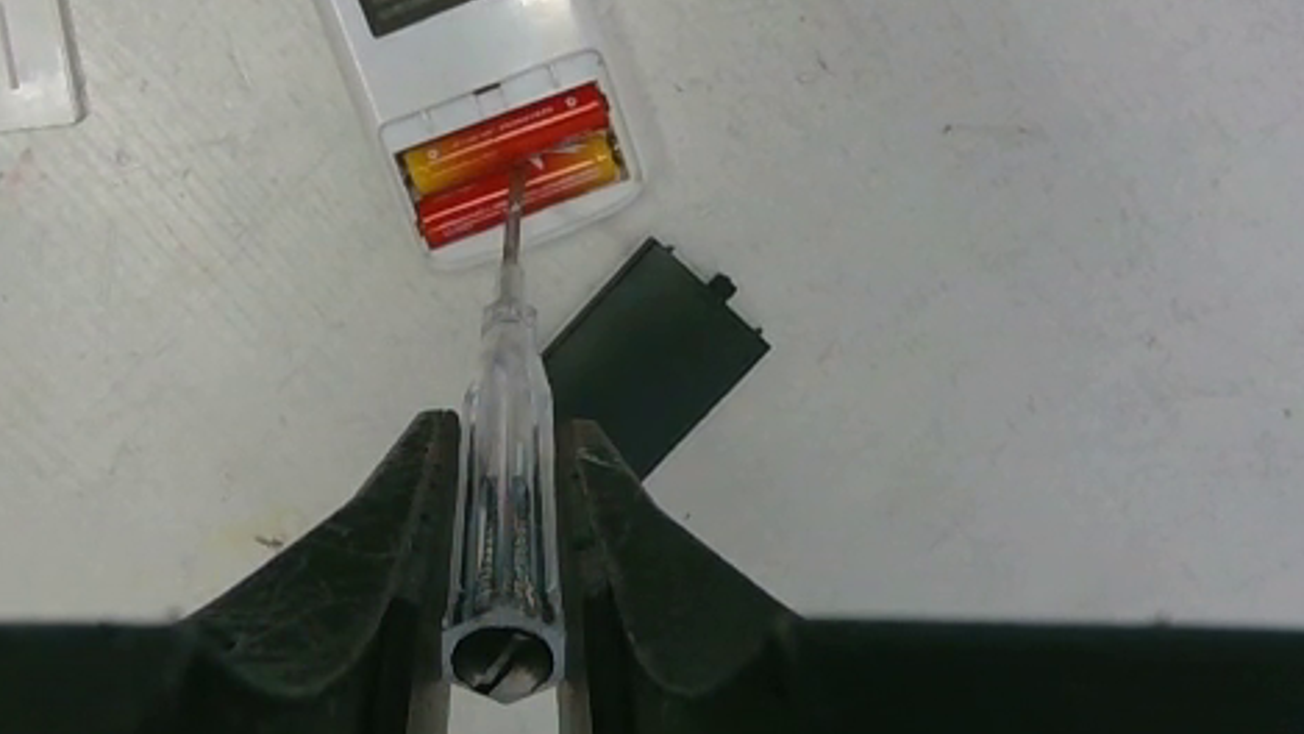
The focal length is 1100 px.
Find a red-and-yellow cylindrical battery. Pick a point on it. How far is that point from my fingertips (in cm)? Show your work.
Where the fingertips would meet: at (503, 443), depth ≈ 14.9 cm
Red-and-yellow cylindrical battery: at (485, 148), depth ≈ 22.5 cm
Forward = object depth − fingertip depth = 22.5 − 14.9 = 7.6 cm
Right of the fingertips ≈ -0.5 cm
Down from the fingertips ≈ -5.1 cm
Total distance = √(forward² + right² + down²) = √(7.6² + (-0.5)² + (-5.1)²) = 9.2 cm
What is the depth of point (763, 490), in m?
0.266
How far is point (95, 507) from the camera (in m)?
0.254
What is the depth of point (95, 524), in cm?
25.5
